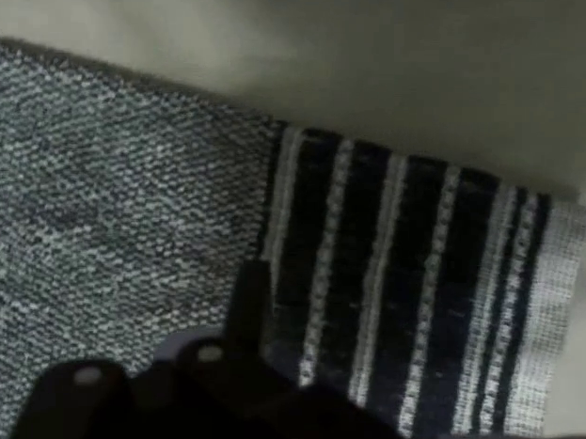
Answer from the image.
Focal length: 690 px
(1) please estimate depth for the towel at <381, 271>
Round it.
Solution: 10 inches.
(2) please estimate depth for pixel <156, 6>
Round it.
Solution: 10 inches.
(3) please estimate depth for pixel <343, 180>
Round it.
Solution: 10 inches.
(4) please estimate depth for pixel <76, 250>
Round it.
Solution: 10 inches.
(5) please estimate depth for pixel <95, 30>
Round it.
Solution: 10 inches.
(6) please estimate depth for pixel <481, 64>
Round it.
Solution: 10 inches.
